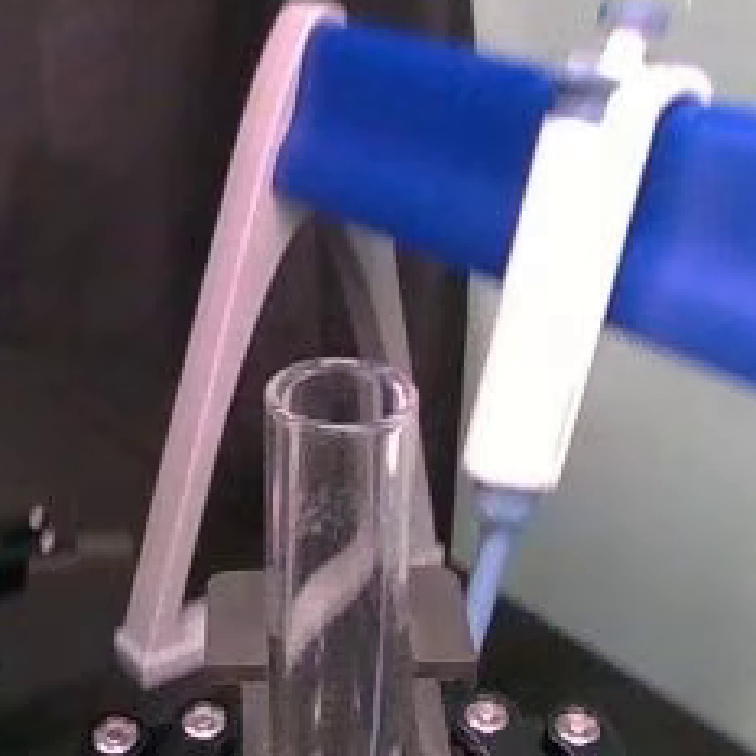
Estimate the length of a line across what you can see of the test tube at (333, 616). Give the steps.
True size ≈ 1.5 cm
Endpoints: (267, 616), (403, 616)
Size in the image = 403 - 267 = 136 px
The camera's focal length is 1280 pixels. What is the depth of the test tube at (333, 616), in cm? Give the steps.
Distance from the camera = focal length × true size / size in the image = 1280 × 1.5 / 136 = 14.1 cm
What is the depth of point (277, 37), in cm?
49.8
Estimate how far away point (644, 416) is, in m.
0.870
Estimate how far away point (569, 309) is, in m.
0.347
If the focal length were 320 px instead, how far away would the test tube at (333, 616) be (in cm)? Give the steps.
Distance from the camera = focal length × true size / size in the image = 320 × 1.5 / 136 = 3.5 cm
